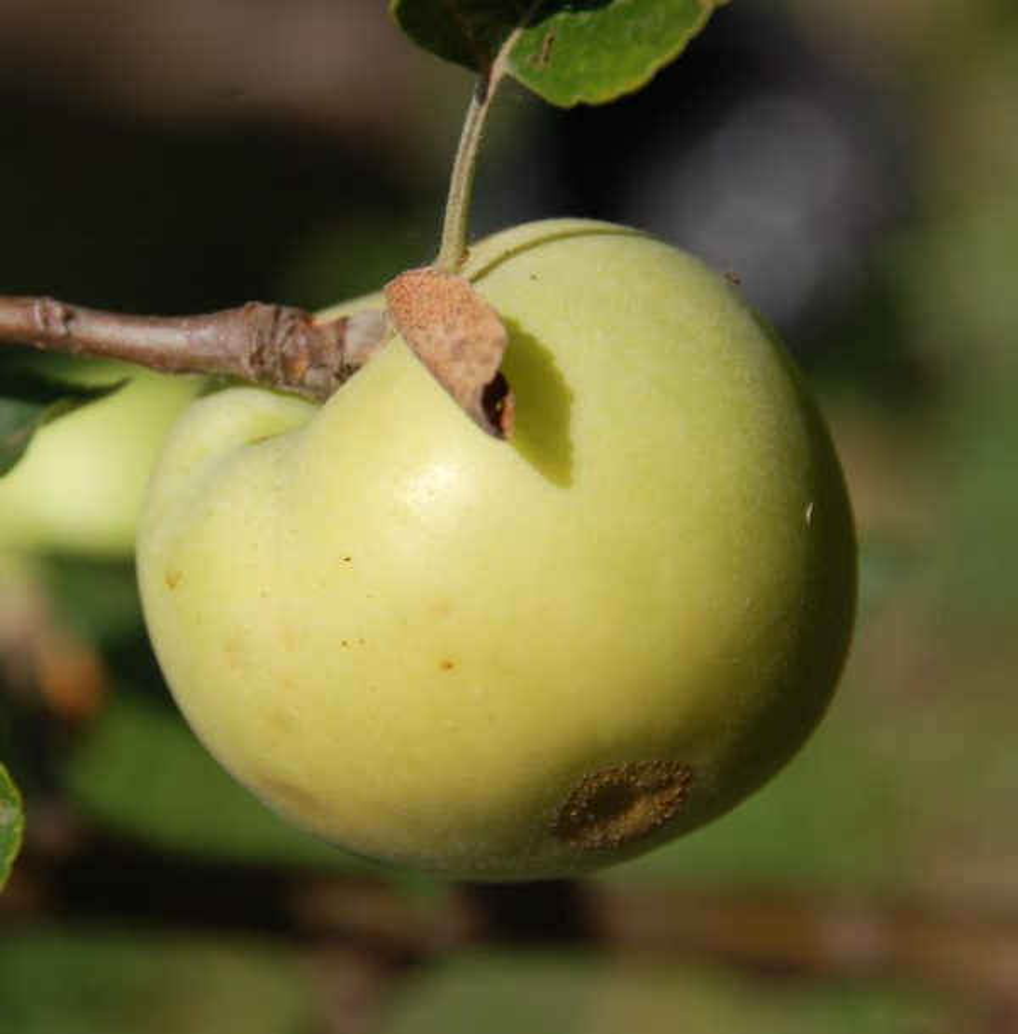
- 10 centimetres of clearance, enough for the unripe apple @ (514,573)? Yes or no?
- yes
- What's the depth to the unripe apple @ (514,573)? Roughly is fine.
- about 8 inches
